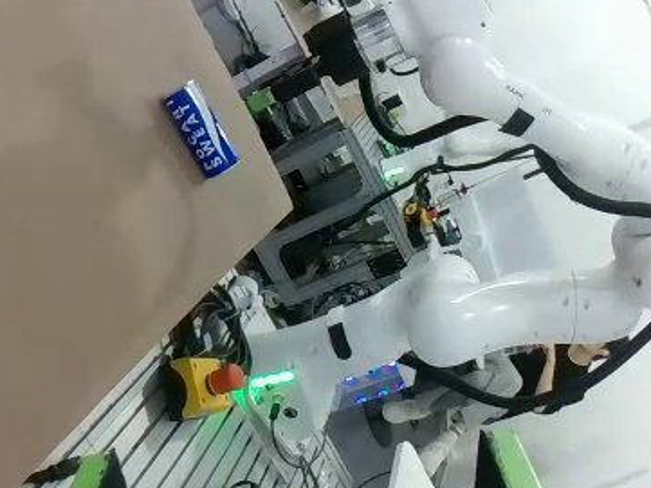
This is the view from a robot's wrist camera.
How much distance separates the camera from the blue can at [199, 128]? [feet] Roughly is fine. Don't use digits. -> Three feet.
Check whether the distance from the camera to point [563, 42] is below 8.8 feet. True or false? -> False.
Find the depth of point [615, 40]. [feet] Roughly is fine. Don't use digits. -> Thirteen feet.
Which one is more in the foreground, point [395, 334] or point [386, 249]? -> Point [395, 334].
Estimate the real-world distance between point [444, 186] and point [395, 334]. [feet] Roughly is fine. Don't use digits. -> Seven feet.
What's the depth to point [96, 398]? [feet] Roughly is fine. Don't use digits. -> Two feet.
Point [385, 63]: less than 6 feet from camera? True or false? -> True.
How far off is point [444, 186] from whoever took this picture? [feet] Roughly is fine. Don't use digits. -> Ten feet.
